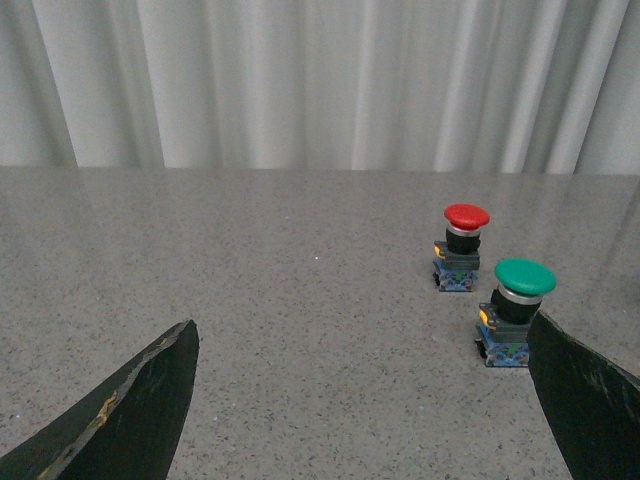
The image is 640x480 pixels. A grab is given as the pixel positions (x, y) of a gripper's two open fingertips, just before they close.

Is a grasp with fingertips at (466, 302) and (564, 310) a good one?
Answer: Yes

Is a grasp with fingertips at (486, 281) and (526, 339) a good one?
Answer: Yes

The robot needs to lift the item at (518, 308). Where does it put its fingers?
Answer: [[472, 294], [561, 322]]

